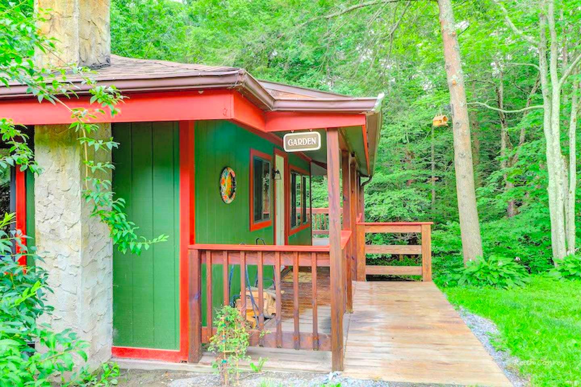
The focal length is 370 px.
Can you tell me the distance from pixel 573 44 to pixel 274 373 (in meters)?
9.05

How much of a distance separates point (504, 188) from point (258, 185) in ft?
30.5

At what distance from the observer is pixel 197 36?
12.6 meters

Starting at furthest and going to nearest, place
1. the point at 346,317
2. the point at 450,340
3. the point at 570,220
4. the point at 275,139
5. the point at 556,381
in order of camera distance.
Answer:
the point at 570,220
the point at 275,139
the point at 346,317
the point at 450,340
the point at 556,381

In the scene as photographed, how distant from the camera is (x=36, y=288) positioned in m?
1.77

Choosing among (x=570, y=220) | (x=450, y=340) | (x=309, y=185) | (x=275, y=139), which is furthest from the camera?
(x=309, y=185)

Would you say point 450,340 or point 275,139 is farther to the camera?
point 275,139

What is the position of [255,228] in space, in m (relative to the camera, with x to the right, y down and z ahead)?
(-0.48, 0.48, 5.15)

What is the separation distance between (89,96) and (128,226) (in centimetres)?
97

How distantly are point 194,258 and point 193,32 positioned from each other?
11.8m

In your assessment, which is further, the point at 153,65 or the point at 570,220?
the point at 570,220

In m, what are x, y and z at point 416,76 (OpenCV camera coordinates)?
(4.31, -4.01, 12.74)

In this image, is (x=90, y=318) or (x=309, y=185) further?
(x=309, y=185)

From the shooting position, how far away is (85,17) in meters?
3.39

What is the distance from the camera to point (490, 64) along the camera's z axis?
36.9ft

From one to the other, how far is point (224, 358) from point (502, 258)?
6.22m

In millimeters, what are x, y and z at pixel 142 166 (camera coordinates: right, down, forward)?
(-1287, -233, 3234)

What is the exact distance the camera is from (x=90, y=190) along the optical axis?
277 centimetres

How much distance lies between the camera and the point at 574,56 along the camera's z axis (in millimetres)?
7867

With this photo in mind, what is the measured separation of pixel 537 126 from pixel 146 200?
448 inches

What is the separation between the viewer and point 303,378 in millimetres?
2811

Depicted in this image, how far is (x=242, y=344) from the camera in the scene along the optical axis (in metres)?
2.81

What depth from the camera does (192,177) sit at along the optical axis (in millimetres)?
3168
